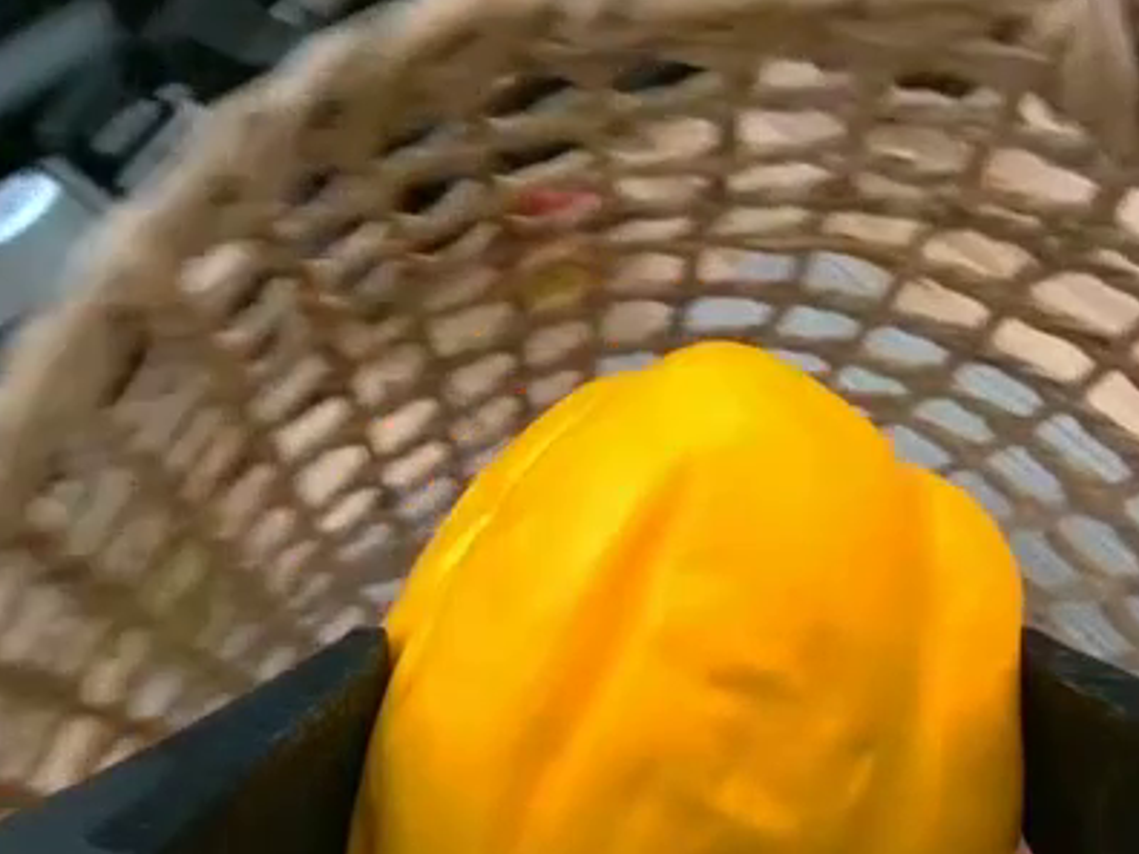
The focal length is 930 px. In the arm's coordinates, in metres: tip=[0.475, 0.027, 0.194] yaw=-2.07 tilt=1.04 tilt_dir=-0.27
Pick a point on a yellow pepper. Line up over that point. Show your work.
Yellow pepper: pixel (691, 803)
Where the gripper would land: (702, 661)
Offset right in the image ≈ 0.003 m
Offset up in the image ≈ -0.022 m
Image right, in the arm's axes = (cos(yaw), sin(yaw)) = (cos(-2.07), sin(-2.07)) = (-0.479, -0.878)
Image up, in the arm's axes = (-sin(yaw), cos(yaw)) = (0.878, -0.479)
Move = offset right * image right + offset up * image up = 0.003 * (-0.479, -0.878) + (-0.022) * (0.878, -0.479) = (-0.021, 0.008) m
Target = tip + move = (0.475, 0.027) + (-0.021, 0.008) = (0.454, 0.035) m
Distance to move = sqrt((-0.021)^2 + 0.008^2) = 0.022 m
Lined up already (within 0.02 m)? 0.022 >= 0.02, so no
